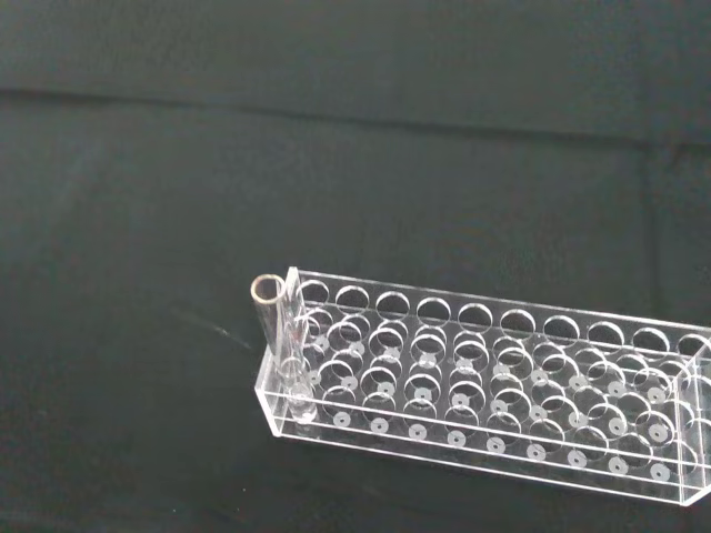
Estimate the camera's range to the tube at column 279, row 332.
A. 0.333m
B. 0.697m
=> A
What's the z-distance of the rack at column 478, row 388 from the camera?
A. 0.395m
B. 0.828m
=> A
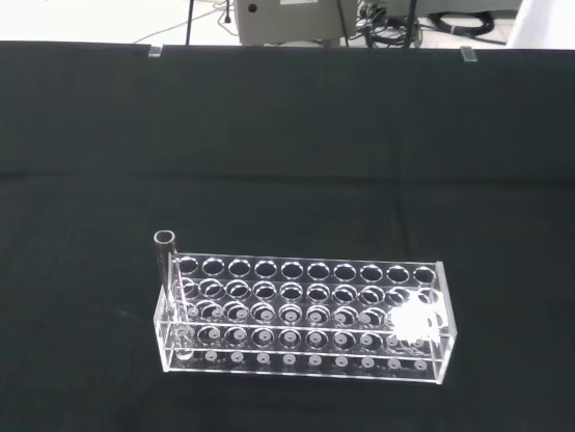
Estimate the camera's range to the test tube at column 165, row 269.
A. 0.301m
B. 0.503m
C. 0.838m
=> B
What's the z-distance of the spot at column 265, row 406 from the camera?
A. 0.551m
B. 0.336m
C. 0.205m
D. 0.902m
=> A
